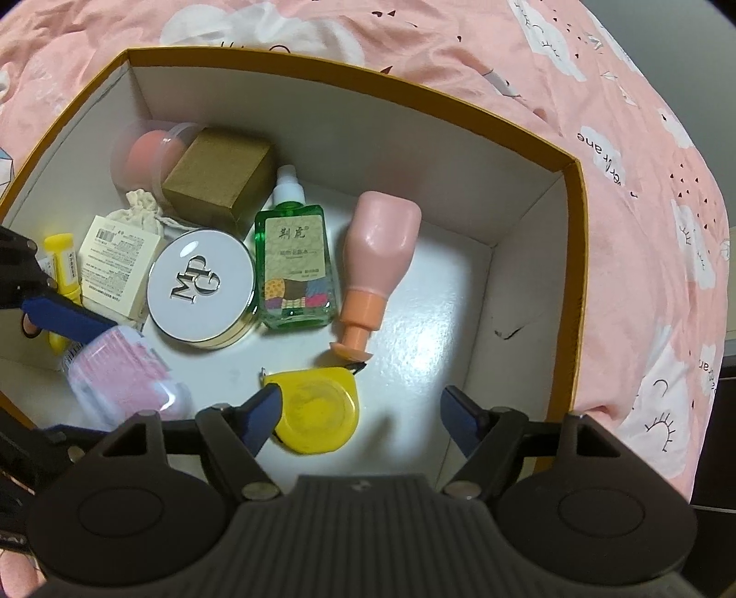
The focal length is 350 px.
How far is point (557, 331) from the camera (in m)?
0.13
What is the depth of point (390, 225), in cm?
19.8
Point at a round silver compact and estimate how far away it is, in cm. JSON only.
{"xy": [202, 289], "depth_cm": 18.9}
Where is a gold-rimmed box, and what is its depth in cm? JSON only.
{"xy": [368, 120], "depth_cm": 17.3}
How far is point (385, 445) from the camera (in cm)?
20.2
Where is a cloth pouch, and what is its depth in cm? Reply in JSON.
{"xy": [143, 211], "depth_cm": 19.7}
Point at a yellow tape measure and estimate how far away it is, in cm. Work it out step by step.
Position in the image: (317, 409)
Edge pixels: (307, 369), (317, 453)
Size in pixels = √((317 - 307)² + (453 - 369)²) = 85 px
Actual size ≈ 4.8 cm
Distance from the camera = focal length · actual size / size in pixels = 350 · 4.8 / 85 = 19.8 cm
